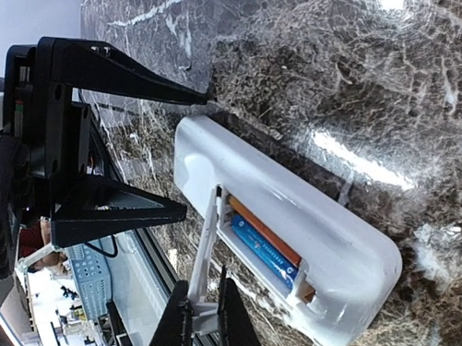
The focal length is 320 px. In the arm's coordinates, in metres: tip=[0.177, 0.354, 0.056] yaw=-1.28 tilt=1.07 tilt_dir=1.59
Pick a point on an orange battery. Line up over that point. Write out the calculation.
Orange battery: at (287, 251)
Spot straight below the gripper: (270, 265)
Gap right in the image ≈ 0.007 m
Gap up in the image ≈ 0.010 m
Image right, in the arm's axes = (cos(yaw), sin(yaw)) = (cos(-1.28), sin(-1.28)) = (0.287, -0.958)
Image up, in the arm's axes = (-sin(yaw), cos(yaw)) = (0.958, 0.287)
Move = gap right × image right + gap up × image up = 0.007 × (0.287, -0.958) + 0.010 × (0.958, 0.287) = (0.012, -0.004) m
New position = tip + move = (0.177, 0.354) + (0.012, -0.004) = (0.189, 0.350) m
Length of the move = √(0.012² + (-0.004)²) = 0.013 m
Already lined up (within 0.02 m)? 0.013 < 0.02, so yes
